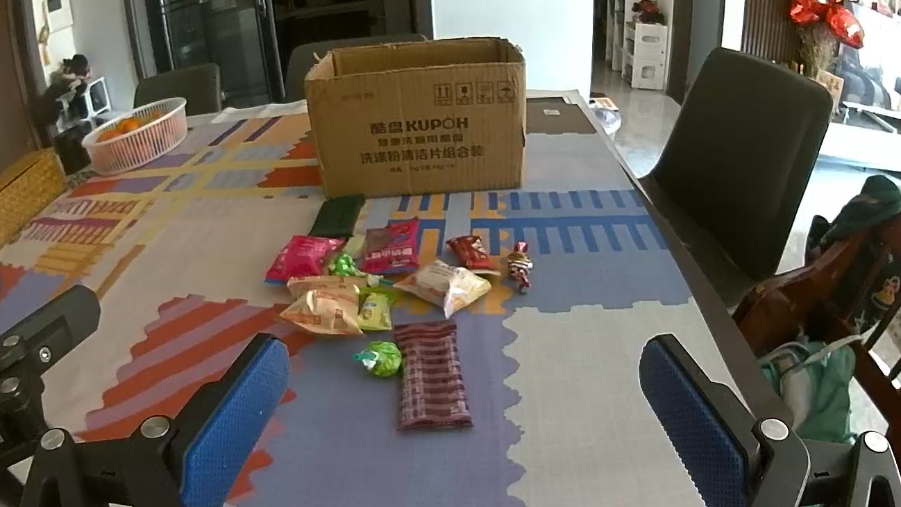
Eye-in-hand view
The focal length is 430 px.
the cardboard box near (422, 117) breadth: 0.229 metres
the dark red striped packet near (433, 393) ↔ the green candy near (380, 359) distance: 0.043 metres
distance camera to the dark red striped packet: 0.256 metres
the cardboard box near (422, 117) or the green candy near (380, 359) farther away: the cardboard box
